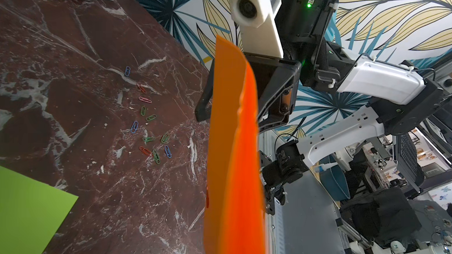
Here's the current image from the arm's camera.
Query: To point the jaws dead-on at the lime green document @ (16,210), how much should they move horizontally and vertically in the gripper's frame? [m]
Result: left 0.248 m, then down 0.082 m
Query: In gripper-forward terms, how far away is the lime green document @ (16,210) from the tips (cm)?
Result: 9.2 cm
